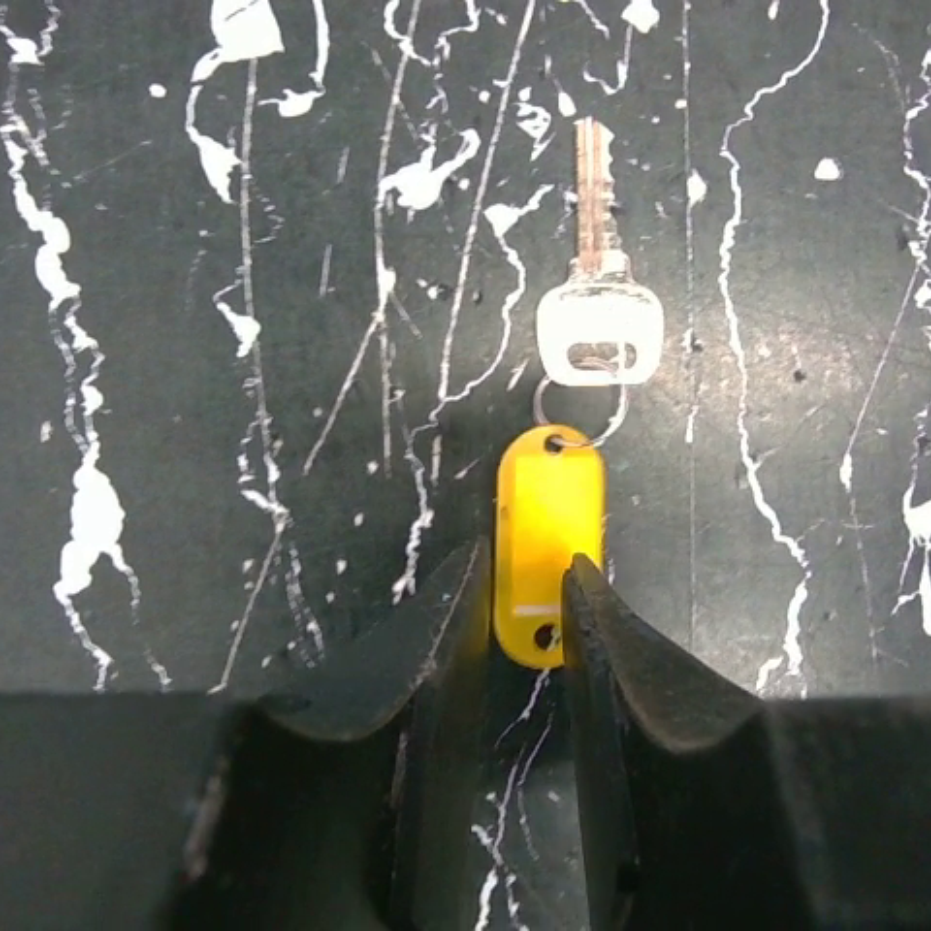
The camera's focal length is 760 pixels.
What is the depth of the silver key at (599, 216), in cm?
15.4
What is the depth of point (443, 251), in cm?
15.5
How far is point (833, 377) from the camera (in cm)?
15.5
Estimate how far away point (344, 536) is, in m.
0.16
